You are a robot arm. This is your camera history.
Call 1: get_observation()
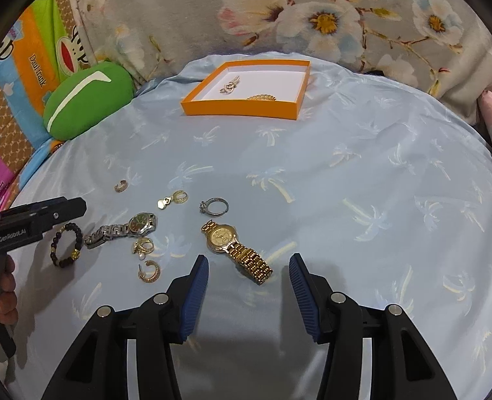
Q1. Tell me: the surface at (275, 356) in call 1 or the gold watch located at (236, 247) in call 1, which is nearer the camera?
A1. Closer: the surface at (275, 356) in call 1

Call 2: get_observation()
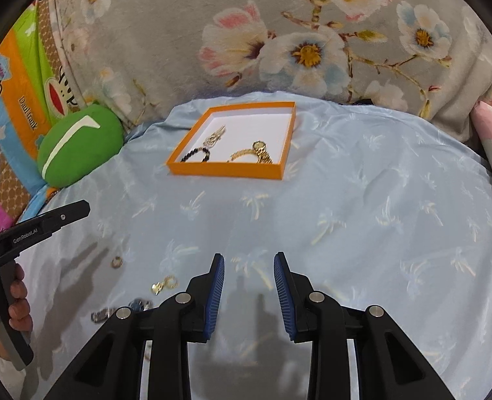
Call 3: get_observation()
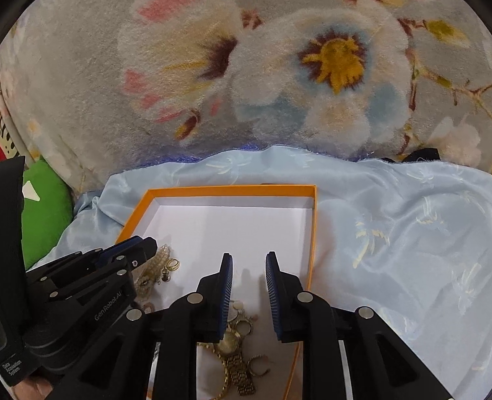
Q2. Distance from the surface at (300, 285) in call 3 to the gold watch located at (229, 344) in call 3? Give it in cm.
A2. Roughly 7.9 centimeters.

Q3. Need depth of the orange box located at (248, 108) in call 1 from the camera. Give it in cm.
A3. Around 29.0 centimeters.

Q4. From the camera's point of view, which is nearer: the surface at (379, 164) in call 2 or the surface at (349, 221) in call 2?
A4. The surface at (349, 221) in call 2.

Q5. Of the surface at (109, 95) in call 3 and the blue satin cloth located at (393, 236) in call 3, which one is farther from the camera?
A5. The surface at (109, 95) in call 3 lies farther out.

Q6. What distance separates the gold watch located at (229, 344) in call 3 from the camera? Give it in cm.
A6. About 11.8 centimeters.

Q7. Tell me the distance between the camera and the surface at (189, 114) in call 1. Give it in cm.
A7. The surface at (189, 114) in call 1 sits about 33.7 centimeters away.

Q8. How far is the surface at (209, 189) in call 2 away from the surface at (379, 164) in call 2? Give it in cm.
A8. Looks like 27.0 centimeters.

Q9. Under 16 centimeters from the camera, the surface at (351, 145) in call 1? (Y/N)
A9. N.

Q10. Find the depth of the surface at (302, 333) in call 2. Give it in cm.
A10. Close to 6.0 centimeters.

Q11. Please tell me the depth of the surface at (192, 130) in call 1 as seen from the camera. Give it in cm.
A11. Roughly 29.0 centimeters from the viewpoint.

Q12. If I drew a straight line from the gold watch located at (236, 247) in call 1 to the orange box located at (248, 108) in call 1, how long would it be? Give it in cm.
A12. Close to 23.2 centimeters.

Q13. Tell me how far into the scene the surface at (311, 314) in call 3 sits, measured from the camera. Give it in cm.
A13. Depth: 6.6 centimeters.

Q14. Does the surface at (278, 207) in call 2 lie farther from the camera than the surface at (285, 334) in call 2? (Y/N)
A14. Y.

